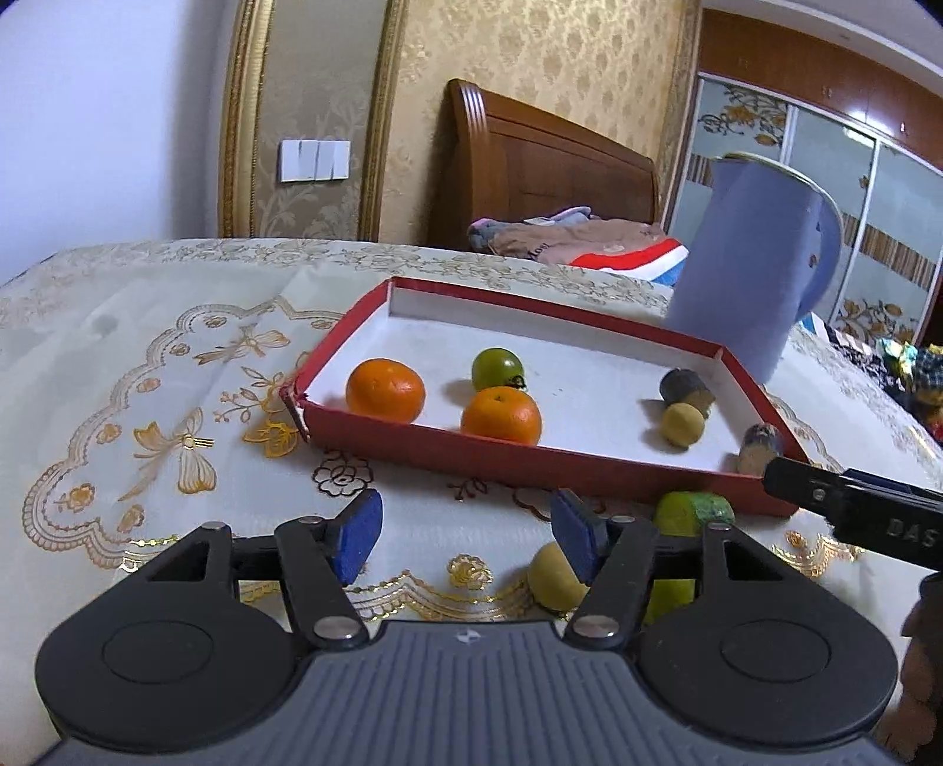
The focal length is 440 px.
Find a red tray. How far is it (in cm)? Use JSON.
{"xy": [594, 370], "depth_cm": 34.9}
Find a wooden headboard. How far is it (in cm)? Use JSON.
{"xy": [518, 161], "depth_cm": 125.0}
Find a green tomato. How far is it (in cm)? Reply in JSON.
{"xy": [495, 365], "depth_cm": 27.9}
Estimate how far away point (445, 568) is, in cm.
18.0
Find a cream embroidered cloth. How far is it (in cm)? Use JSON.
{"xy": [145, 363], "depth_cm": 26.2}
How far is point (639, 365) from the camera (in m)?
0.373
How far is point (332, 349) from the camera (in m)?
0.267
